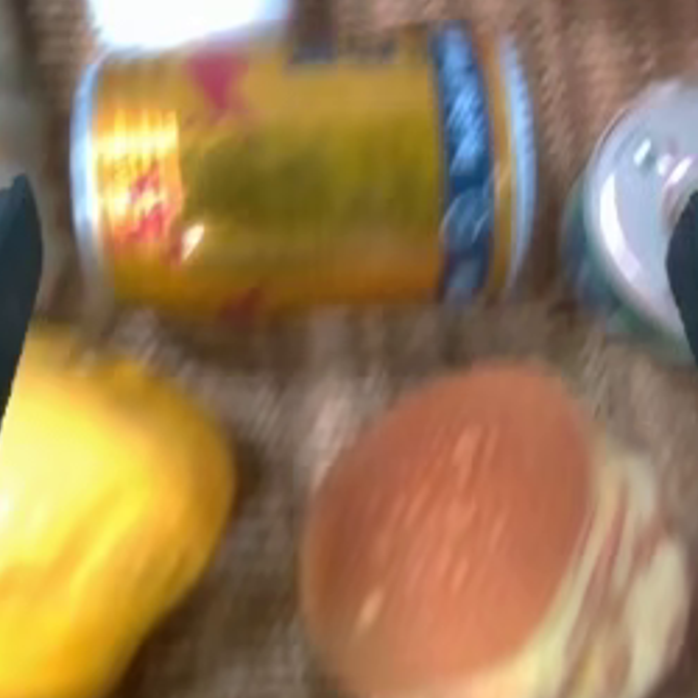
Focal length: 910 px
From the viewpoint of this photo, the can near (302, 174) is 18.5 cm away.
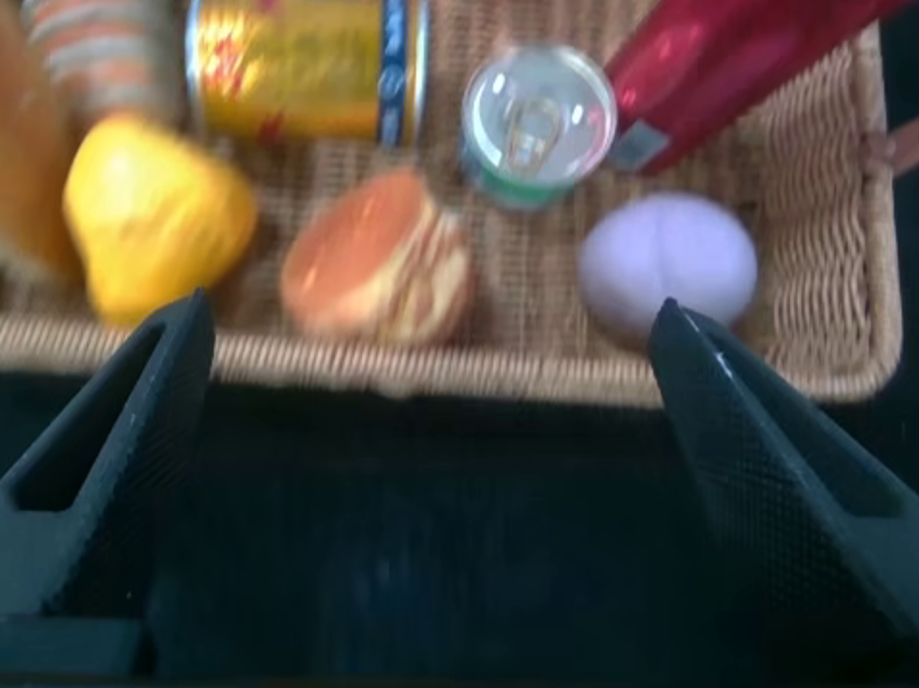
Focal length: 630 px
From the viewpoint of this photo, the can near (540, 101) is 26.5 cm away.
